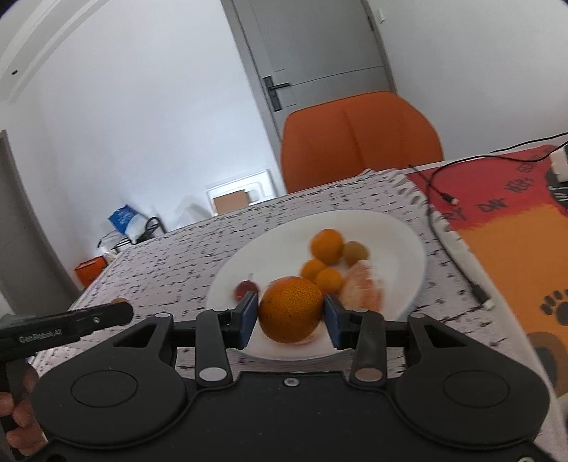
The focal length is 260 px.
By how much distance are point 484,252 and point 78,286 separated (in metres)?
3.115

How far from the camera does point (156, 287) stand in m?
0.351

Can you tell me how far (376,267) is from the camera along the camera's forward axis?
0.805ft

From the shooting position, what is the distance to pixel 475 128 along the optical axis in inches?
31.14

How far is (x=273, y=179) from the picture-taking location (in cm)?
175.1

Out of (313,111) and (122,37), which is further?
(122,37)

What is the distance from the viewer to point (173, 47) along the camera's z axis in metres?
1.308

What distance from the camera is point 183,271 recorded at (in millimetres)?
374

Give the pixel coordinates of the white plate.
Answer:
(398, 227)

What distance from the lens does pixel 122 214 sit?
1729mm

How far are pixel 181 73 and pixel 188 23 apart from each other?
0.366 metres

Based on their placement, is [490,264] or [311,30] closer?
[490,264]

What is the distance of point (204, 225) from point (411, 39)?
1.287 m

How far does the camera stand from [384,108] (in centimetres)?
69.8

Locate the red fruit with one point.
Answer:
(244,289)

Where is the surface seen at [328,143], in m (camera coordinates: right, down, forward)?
(0.105, -0.260, 0.719)

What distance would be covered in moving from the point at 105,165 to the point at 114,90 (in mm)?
612

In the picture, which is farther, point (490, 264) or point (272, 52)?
point (272, 52)

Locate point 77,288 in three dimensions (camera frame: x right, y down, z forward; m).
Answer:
(-2.254, 0.560, 2.070)
